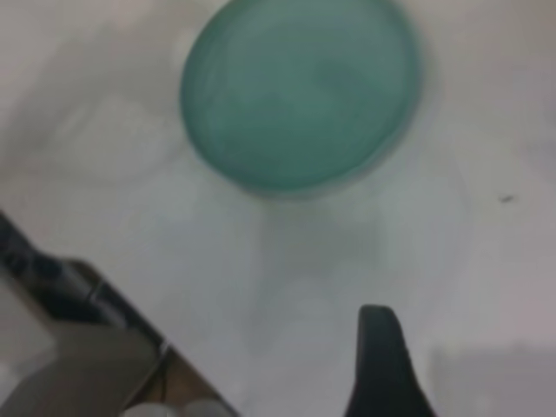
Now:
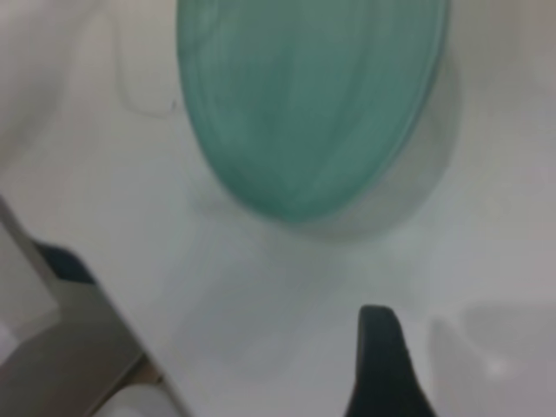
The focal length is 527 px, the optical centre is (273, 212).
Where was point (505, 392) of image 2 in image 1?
[471, 328]
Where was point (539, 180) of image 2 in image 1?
[479, 153]
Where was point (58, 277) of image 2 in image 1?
[54, 318]
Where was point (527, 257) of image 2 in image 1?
[477, 216]
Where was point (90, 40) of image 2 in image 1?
[88, 76]
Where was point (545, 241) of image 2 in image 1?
[490, 202]
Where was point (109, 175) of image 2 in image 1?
[114, 189]
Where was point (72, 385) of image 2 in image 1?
out of view
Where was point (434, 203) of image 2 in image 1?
[397, 181]
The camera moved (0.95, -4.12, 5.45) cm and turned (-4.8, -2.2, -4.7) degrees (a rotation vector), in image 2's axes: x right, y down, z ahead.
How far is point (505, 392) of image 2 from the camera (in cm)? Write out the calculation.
Same point in image 1: (471, 328)
Lens distortion: small
Without the rotation = (471, 328) rotated by (4.8, 2.2, 4.7) degrees = (483, 300)
Disparity in y = 300 - 392 = -92 px
Pixels from centre = 300 - 212 = 88 px
Depth = (focal length · move down - pixels from centre · move ahead) / disparity = (527 · (-4.12) - 88 · 5.45) / (-92) = (-2171.24 - 479.6) / (-92) = -2650.84 / (-92) = 28.8 cm
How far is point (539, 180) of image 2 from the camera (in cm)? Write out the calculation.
Same point in image 1: (479, 153)
Lens distortion: small
Without the rotation = (479, 153) rotated by (4.8, 2.2, 4.7) degrees = (511, 125)
Disparity in y = 125 - 180 = -55 px
Pixels from centre = 125 - 212 = -87 px
Depth = (focal length · move down - pixels from centre · move ahead) / disparity = (527 · (-4.12) - (-87) · 5.45) / (-55) = (-2171.24 - (-474.15)) / (-55) = -1697.09 / (-55) = 30.9 cm
